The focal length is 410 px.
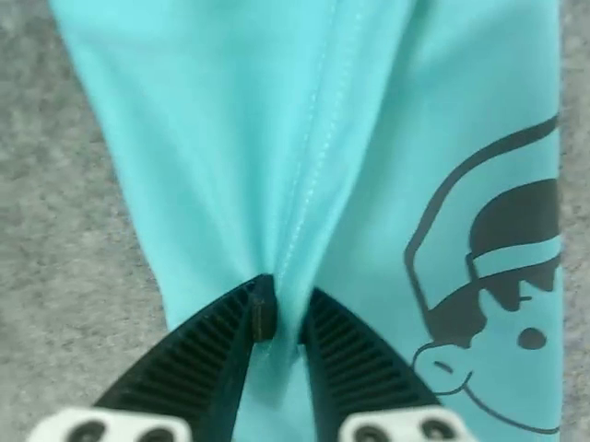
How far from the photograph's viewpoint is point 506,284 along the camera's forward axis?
14.1cm

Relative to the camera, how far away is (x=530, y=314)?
0.476 feet

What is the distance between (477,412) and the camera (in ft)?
0.52

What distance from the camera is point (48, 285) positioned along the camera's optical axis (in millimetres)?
146

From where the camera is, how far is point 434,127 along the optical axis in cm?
12.3

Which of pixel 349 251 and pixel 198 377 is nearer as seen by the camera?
pixel 198 377

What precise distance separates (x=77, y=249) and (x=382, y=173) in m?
0.10

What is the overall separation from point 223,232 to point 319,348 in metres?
0.05

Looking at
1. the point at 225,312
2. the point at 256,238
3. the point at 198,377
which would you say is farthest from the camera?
the point at 256,238

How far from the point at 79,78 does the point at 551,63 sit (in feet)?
0.44

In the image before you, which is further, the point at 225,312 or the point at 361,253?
the point at 361,253

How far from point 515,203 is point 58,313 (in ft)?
0.53

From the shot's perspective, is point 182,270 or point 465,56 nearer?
point 465,56

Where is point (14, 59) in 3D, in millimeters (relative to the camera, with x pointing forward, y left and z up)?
(117, 82, 46)

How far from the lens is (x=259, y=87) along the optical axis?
0.12m

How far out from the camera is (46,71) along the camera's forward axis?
118mm

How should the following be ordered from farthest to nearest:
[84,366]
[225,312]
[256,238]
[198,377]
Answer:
1. [84,366]
2. [256,238]
3. [225,312]
4. [198,377]

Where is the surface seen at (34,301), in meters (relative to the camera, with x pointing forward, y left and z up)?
(0.148, 0.096, -0.029)

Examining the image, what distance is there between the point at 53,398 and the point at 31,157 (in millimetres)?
100

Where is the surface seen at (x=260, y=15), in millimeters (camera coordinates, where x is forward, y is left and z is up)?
(110, 11, 55)

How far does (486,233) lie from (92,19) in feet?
0.43

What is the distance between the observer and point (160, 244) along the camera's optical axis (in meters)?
0.13

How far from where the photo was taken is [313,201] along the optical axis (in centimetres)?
12.6
